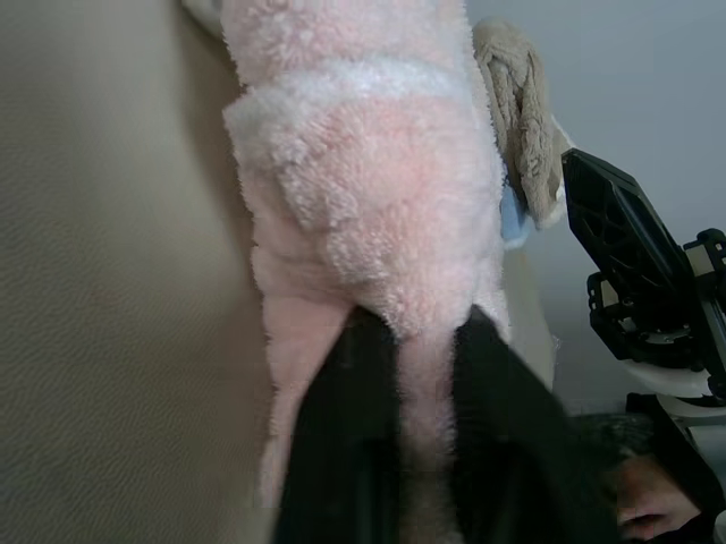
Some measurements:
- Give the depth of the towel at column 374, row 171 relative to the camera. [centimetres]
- 7.1 cm.
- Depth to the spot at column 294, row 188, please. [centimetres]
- 7.6 cm.
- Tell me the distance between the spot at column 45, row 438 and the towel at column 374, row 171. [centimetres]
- 7.5 cm.
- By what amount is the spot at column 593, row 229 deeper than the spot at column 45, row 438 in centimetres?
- 10.5 cm.
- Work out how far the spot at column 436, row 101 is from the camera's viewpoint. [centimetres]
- 7.8 cm.
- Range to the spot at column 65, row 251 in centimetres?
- 8.9 cm.
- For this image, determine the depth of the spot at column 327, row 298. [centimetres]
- 8.3 cm.
